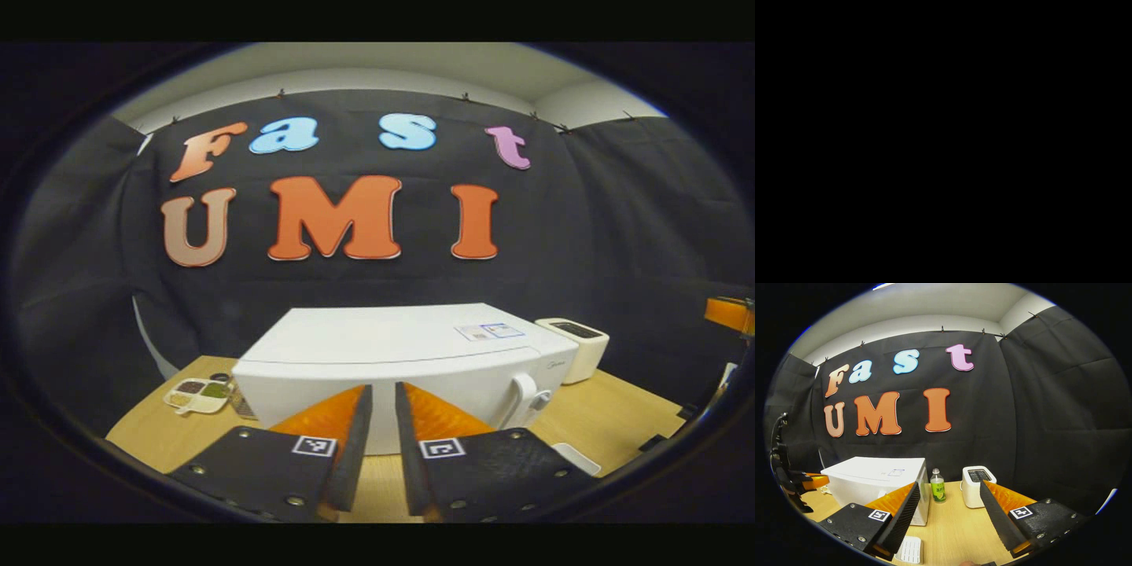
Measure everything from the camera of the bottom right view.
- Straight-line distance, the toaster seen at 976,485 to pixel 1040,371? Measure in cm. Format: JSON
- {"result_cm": 84.4}
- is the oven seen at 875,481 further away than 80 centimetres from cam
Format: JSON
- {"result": false}
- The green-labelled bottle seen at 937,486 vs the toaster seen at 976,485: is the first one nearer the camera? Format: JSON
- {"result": false}
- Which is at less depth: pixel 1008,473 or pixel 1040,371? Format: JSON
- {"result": "pixel 1040,371"}
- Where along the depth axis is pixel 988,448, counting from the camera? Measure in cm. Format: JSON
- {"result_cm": 78.5}
